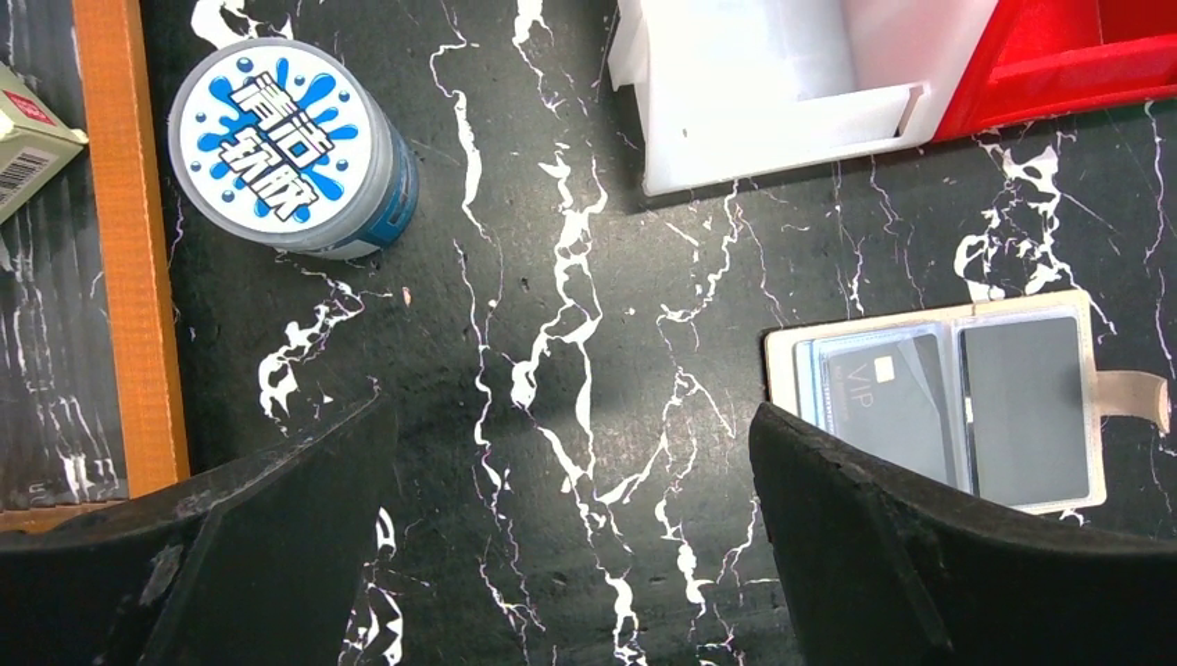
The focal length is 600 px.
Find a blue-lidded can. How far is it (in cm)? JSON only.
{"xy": [292, 158], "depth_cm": 18.6}
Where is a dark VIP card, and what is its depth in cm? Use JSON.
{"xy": [888, 401], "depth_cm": 27.5}
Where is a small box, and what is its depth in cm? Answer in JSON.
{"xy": [42, 144], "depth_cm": 21.0}
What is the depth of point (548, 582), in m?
0.27
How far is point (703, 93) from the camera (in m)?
0.26
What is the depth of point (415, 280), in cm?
26.0
